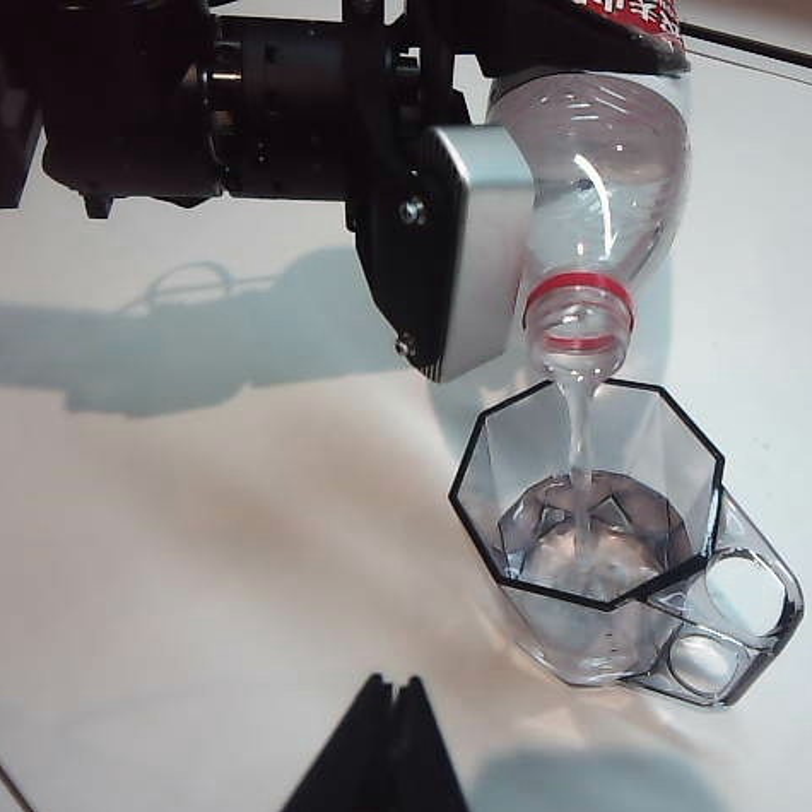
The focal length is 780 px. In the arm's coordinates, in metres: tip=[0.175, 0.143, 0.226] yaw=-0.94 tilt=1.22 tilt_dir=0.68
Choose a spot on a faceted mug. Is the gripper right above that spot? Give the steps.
Faceted mug: at (606, 549)
Where the gripper would land: below the image
Error right in the image ≈ 0.040 m
Error up in the image ≈ 0.123 m
Image right, in the arm's axes = (cos(yaw), sin(yaw)) = (cos(-0.94), sin(-0.94)) = (0.590, -0.808)
Image up, in the arm's axes = (-sin(yaw), cos(yaw)) = (0.808, 0.590)
Move = error right · image right + error up · image up = 0.040 · (0.590, -0.808) + 0.123 · (0.808, 0.590) = (0.123, 0.040) m
Target = tip + move = (0.175, 0.143) + (0.123, 0.040) = (0.298, 0.183) m
Length of the move = √(0.123² + 0.040²) = 0.129 m
Lined up (within 0.02 m)? 0.129 ≥ 0.02, so no
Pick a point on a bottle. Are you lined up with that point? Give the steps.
Bottle: at (599, 171)
Where the gripper would land: below the image
Error right in the image ≈ 0.036 m
Error up in the image ≈ 0.153 m
Image right, in the arm's axes = (cos(yaw), sin(yaw)) = (cos(-0.94), sin(-0.94)) = (0.590, -0.808)
Image up, in the arm's axes = (-sin(yaw), cos(yaw)) = (0.808, 0.590)
Move = error right · image right + error up · image up = 0.036 · (0.590, -0.808) + 0.153 · (0.808, 0.590) = (0.145, 0.061) m
Target = tip + move = (0.175, 0.143) + (0.145, 0.061) = (0.320, 0.204) m
Length of the move = √(0.145² + 0.061²) = 0.157 m
Lined up (within 0.02 m)? 0.157 ≥ 0.02, so no
